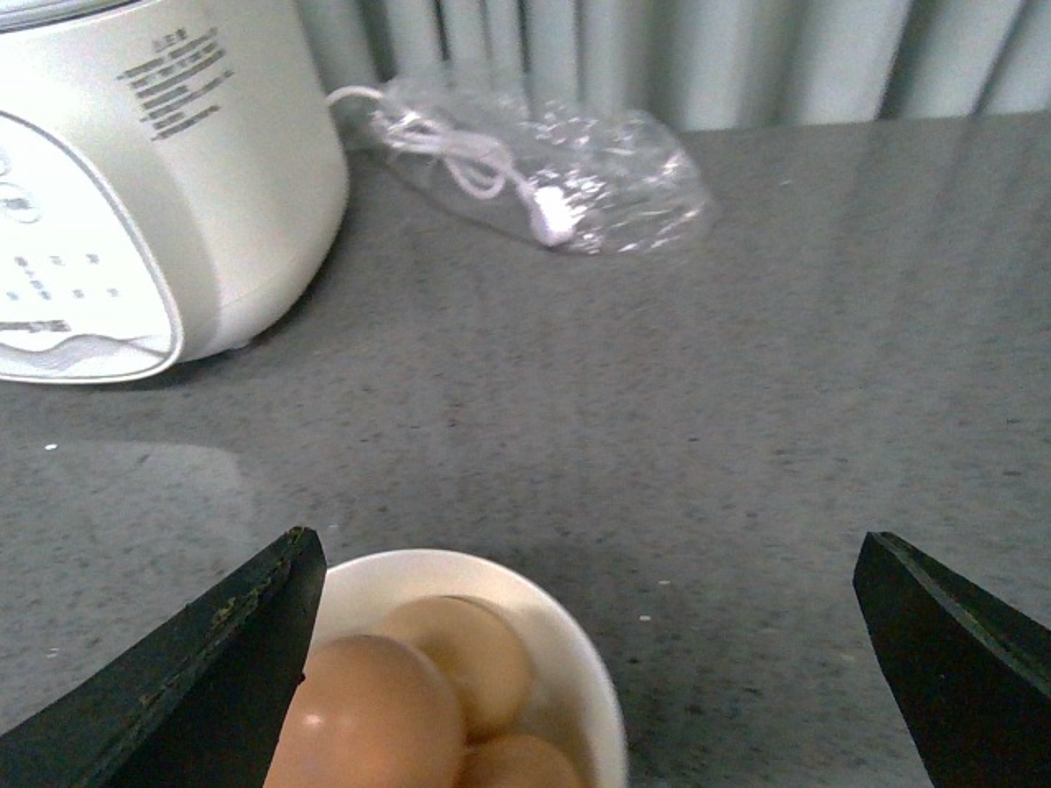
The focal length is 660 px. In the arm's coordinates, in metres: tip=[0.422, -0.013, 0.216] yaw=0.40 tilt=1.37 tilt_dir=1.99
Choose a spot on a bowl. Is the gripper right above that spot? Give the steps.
Bowl: at (575, 672)
Spot straight below the gripper: (594, 768)
Gap right in the picture ~ -0.004 m
Gap up in the picture ~ 0.024 m
Picture right, in the arm's axes = (cos(yaw), sin(yaw)) = (cos(0.40), sin(0.40)) = (0.921, 0.389)
Picture up, in the arm's axes = (-sin(yaw), cos(yaw)) = (-0.389, 0.921)
Move = gap right * picture right + gap up * picture up = -0.004 * (0.921, 0.389) + 0.024 * (-0.389, 0.921) = (-0.013, 0.021) m
Target = tip + move = (0.422, -0.013) + (-0.013, 0.021) = (0.409, 0.008) m
Length of the move = sqrt((-0.013)**2 + 0.021**2) = 0.025 m
Lined up (within 0.02 m)? 0.025 >= 0.02, so no
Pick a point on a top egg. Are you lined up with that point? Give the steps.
Top egg: at (370, 723)
Spot straight below the gripper: (594, 768)
Gap right in the picture ~ -0.046 m
Gap up in the picture ~ -0.003 m
Picture right, in the arm's axes = (cos(yaw), sin(yaw)) = (cos(0.40), sin(0.40)) = (0.921, 0.389)
Picture up, in the arm's axes = (-sin(yaw), cos(yaw)) = (-0.389, 0.921)
Move = gap right * picture right + gap up * picture up = -0.046 * (0.921, 0.389) + (-0.003) * (-0.389, 0.921) = (-0.041, -0.021) m
Target = tip + move = (0.422, -0.013) + (-0.041, -0.021) = (0.381, -0.034) m
Length of the move = sqrt((-0.041)**2 + (-0.021)**2) = 0.046 m
Lined up (within 0.02 m)? 0.046 >= 0.02, so no
